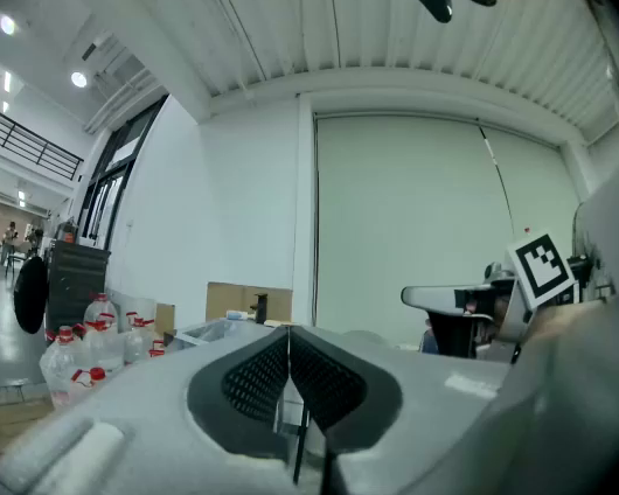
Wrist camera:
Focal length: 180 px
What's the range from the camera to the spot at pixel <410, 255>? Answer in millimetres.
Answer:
Approx. 1182 millimetres
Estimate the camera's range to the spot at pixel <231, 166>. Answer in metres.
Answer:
Approx. 1.309 metres
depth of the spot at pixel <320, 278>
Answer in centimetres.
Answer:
Approx. 123.9 centimetres
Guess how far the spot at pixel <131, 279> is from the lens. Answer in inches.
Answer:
Approx. 50.3 inches
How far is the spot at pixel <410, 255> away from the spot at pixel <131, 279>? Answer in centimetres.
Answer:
Approx. 253.4 centimetres
